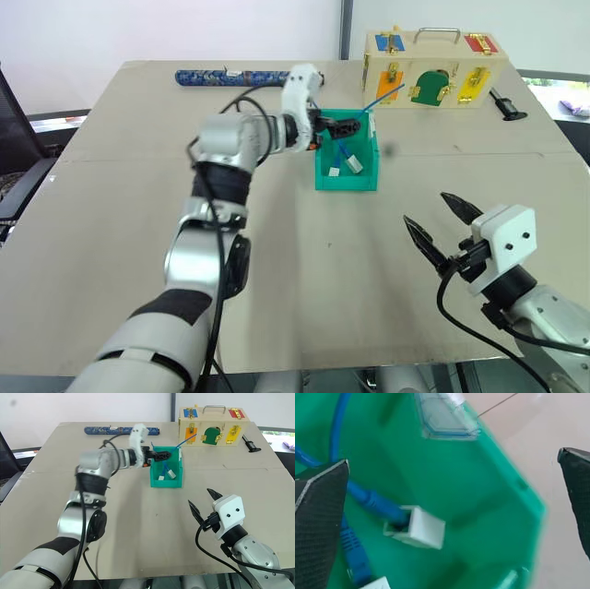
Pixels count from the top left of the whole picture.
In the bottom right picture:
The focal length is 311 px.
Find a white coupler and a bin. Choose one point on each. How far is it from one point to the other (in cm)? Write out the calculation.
White coupler: pixel (415, 527), depth ≈ 18.5 cm
Bin: pixel (490, 474), depth ≈ 16.9 cm
Difference across the image ≈ 5.3 cm
Depth difference = 18.5 − 16.9 = 1.6 cm
Straight-line distance = √(difference across the image² + depth difference²) = √(5.3² + 1.6²) = 5.5 cm
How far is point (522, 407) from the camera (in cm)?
35.4
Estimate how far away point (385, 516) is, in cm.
18.4
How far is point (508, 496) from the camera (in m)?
0.166
